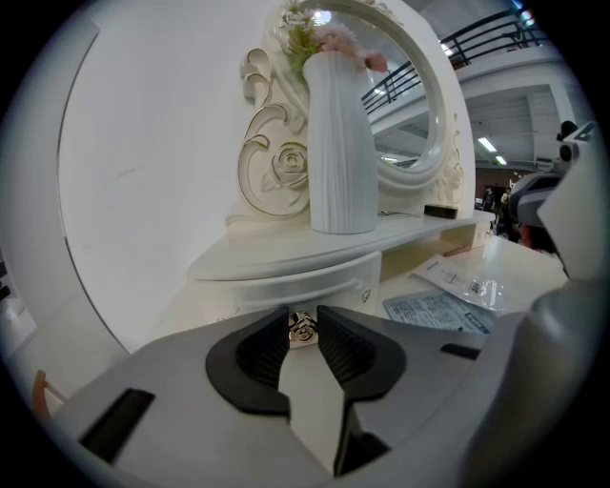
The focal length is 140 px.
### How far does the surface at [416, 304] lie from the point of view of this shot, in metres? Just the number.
0.146

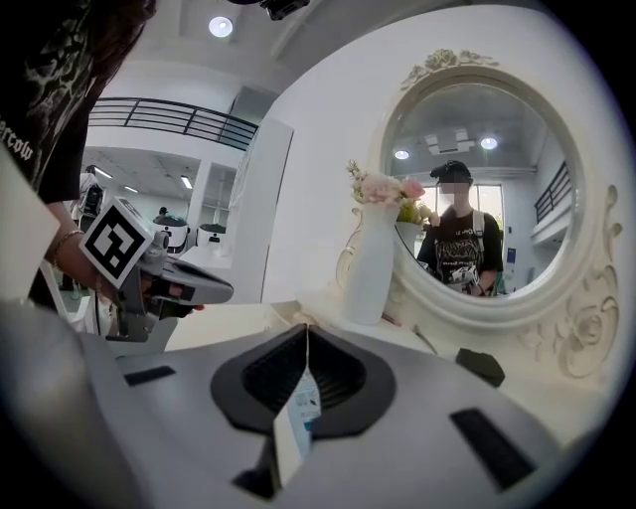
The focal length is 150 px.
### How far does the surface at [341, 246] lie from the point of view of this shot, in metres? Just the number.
0.478

